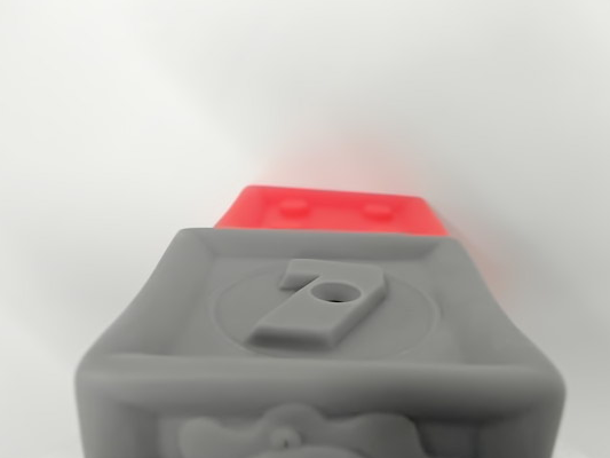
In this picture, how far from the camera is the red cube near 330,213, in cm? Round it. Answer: 16
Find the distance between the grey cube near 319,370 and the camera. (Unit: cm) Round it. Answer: 7
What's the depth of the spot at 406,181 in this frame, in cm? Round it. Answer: 17
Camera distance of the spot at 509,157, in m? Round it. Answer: 0.17
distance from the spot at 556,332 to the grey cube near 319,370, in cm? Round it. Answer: 14
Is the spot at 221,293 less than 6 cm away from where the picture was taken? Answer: no
